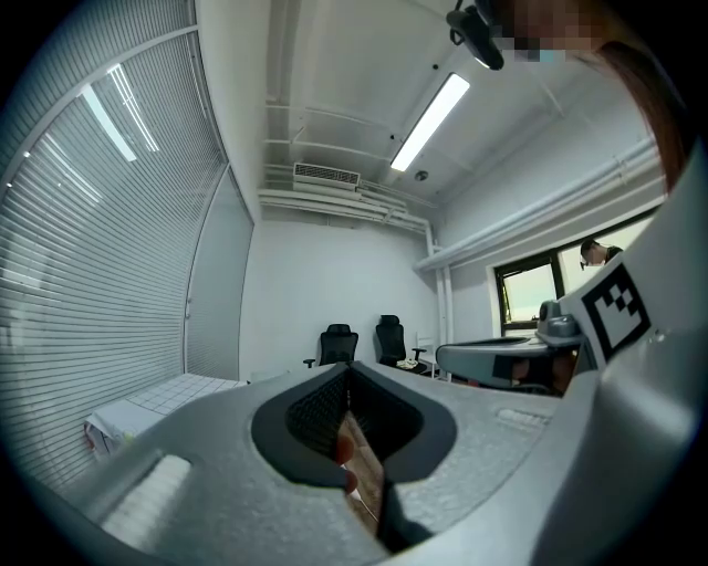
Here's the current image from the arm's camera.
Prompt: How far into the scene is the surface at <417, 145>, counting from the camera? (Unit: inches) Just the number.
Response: 56.6

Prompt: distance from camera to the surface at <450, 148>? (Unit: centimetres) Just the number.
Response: 186.4

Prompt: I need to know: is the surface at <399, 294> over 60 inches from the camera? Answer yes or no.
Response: yes

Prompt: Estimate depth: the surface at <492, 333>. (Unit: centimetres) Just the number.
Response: 185.0

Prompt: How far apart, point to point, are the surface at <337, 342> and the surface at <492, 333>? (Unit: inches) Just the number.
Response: 84.3

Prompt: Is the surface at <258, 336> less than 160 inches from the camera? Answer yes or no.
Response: yes

